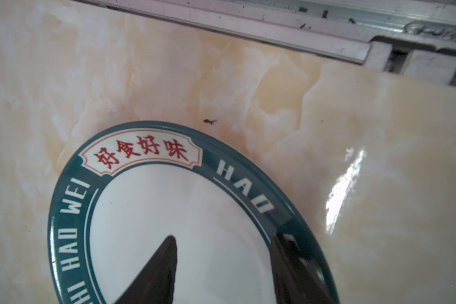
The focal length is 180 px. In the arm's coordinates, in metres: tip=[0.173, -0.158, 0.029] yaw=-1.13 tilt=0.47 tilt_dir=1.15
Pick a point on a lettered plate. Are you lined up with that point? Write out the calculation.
Lettered plate: at (152, 181)
Going straight down, the gripper lands at: (232, 227)
Error right in the image: about -0.060 m
Error up in the image: about 0.020 m
Image right, in the arm's axes = (cos(yaw), sin(yaw)) = (cos(-1.13), sin(-1.13)) = (0.427, -0.904)
Image up, in the arm's axes = (-sin(yaw), cos(yaw)) = (0.904, 0.427)
Move = error right * image right + error up * image up = -0.060 * (0.427, -0.904) + 0.020 * (0.904, 0.427) = (-0.008, 0.063) m
Goal = tip + move = (0.173, -0.158) + (-0.008, 0.063) = (0.165, -0.095) m
Length of the move = sqrt((-0.008)^2 + 0.063^2) = 0.064 m
Lined up (within 0.02 m)? 0.064 >= 0.02, so no
